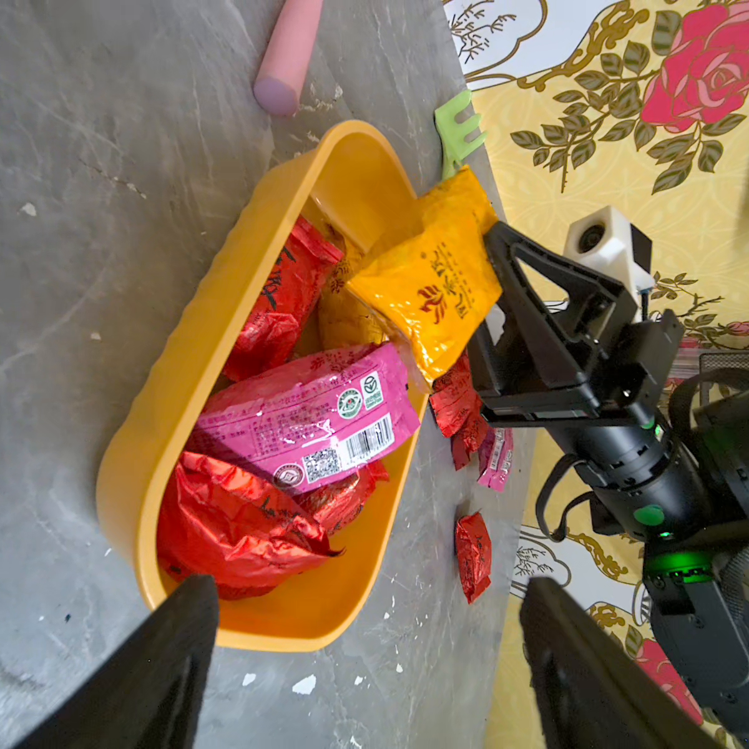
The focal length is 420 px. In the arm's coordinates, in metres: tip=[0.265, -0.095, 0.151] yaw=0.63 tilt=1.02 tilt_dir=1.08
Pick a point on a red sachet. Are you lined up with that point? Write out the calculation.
Red sachet: pixel (269, 334)
Going straight down, the gripper lands at: (120, 492)
Error right in the picture: about 0.074 m
Error up in the picture: about 0.055 m
Picture right, in the arm's axes = (cos(yaw), sin(yaw)) = (cos(0.63), sin(0.63)) = (0.808, 0.589)
Picture up, in the arm's axes = (-sin(yaw), cos(yaw)) = (-0.589, 0.808)
Move = error right * picture right + error up * picture up = 0.074 * (0.808, 0.589) + 0.055 * (-0.589, 0.808) = (0.027, 0.088) m
Goal = tip + move = (0.265, -0.095) + (0.027, 0.088) = (0.292, -0.007) m
Length of the move = sqrt(0.027^2 + 0.088^2) = 0.092 m
Lined up (within 0.02 m)? 0.092 >= 0.02, so no
